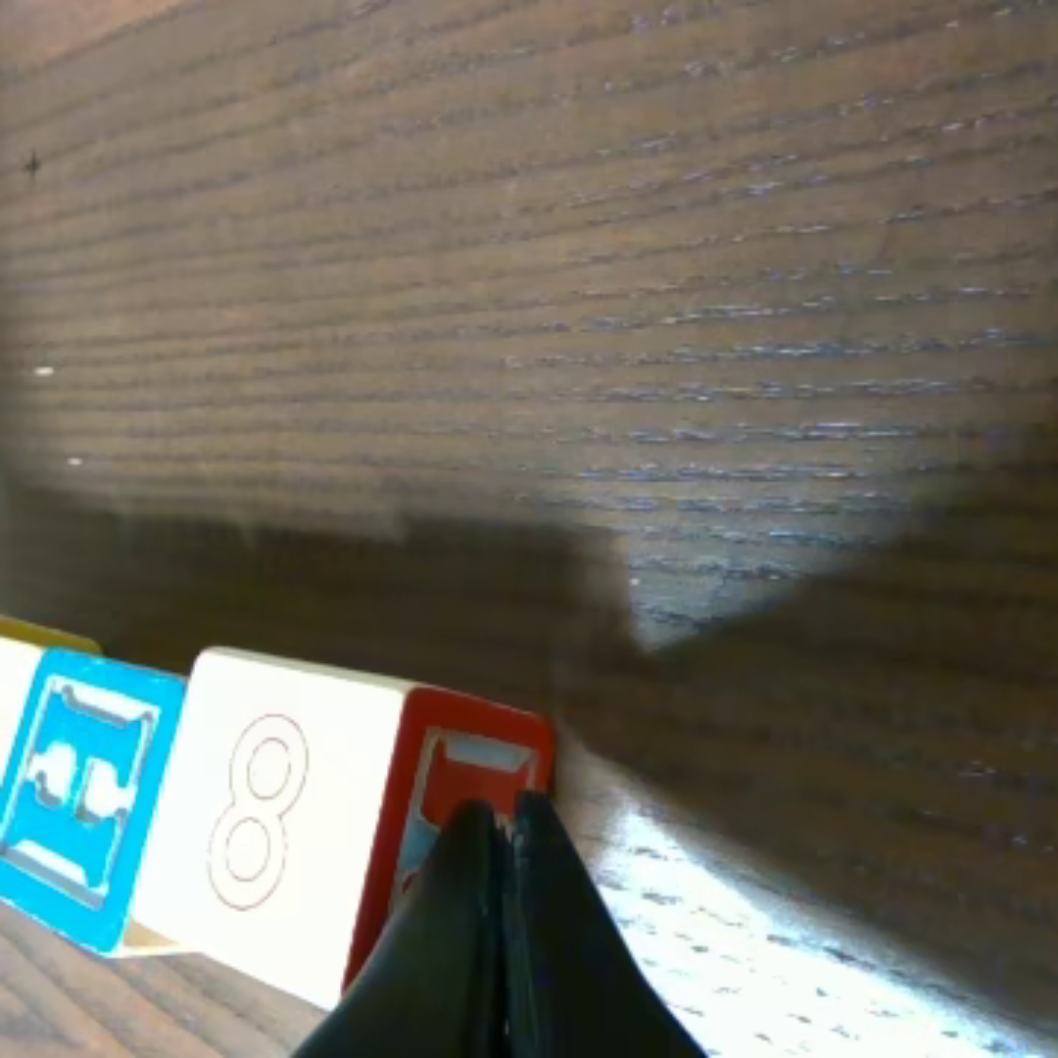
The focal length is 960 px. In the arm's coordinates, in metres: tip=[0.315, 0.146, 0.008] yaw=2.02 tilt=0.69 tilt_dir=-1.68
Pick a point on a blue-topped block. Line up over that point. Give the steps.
Blue-topped block: pixel (72, 812)
Going straight down, the gripper lands at: (574, 815)
Offset right in the picture ~ -0.045 m
Offset up in the picture ~ 0.001 m
Picture right, in the arm's axes = (cos(yaw), sin(yaw)) = (cos(2.02), sin(2.02)) = (-0.434, 0.901)
Picture up, in the arm's axes = (-sin(yaw), cos(yaw)) = (-0.901, -0.434)
Move = offset right * picture right + offset up * picture up = -0.045 * (-0.434, 0.901) + 0.001 * (-0.901, -0.434) = (0.019, -0.041) m
Goal = tip + move = (0.315, 0.146) + (0.019, -0.041) = (0.334, 0.105) m
Distance to move = sqrt(0.019**2 + (-0.041)**2) = 0.045 m
Lined up before the move (within 0.02 m)? 0.045 >= 0.02, so no
